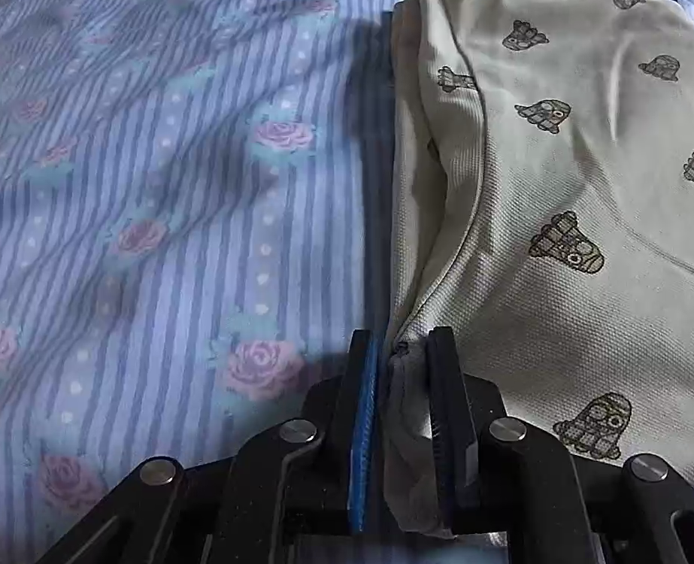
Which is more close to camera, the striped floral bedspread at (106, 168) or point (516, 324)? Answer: point (516, 324)
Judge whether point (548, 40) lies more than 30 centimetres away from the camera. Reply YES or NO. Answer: NO
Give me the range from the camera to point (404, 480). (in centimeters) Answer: about 10.2 centimetres
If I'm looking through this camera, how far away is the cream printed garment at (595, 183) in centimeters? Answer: about 12.8 centimetres
